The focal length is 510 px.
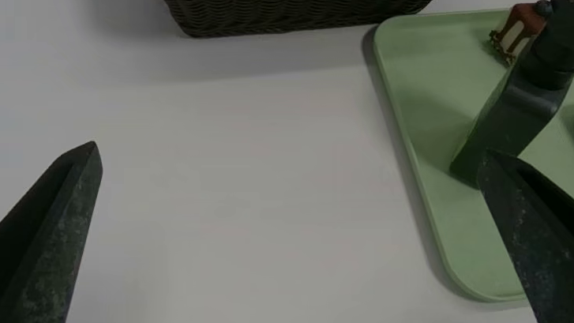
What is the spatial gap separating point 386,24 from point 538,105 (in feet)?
0.625

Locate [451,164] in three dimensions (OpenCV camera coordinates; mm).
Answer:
(126, 3, 404)

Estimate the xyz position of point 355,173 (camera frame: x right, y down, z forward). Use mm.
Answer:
(53, 9, 405)

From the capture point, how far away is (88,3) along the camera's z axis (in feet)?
1.565

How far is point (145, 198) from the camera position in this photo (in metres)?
0.377

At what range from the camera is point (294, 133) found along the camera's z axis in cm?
42.0

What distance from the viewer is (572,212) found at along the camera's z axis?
102 mm

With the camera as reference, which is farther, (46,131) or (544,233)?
(46,131)

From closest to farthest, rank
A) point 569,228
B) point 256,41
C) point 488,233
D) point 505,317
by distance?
1. point 569,228
2. point 505,317
3. point 488,233
4. point 256,41

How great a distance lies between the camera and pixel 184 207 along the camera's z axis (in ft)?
1.232

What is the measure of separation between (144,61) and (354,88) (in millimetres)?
187

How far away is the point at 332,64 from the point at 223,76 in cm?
9.8

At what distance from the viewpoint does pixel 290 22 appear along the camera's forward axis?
1.519ft

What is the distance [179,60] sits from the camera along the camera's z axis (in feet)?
1.476

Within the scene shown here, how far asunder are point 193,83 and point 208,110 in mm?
32

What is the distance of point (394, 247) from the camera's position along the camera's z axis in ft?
1.229

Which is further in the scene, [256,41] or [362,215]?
[256,41]

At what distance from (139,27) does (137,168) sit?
0.500 feet

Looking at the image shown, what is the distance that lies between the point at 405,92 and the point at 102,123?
0.257 meters

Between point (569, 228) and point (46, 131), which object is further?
point (46, 131)

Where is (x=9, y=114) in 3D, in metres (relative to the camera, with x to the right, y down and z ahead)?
(-0.230, -0.039, 0.405)

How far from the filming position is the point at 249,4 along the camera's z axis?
41.9 centimetres

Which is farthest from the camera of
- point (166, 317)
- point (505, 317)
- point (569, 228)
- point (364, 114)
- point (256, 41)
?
point (256, 41)
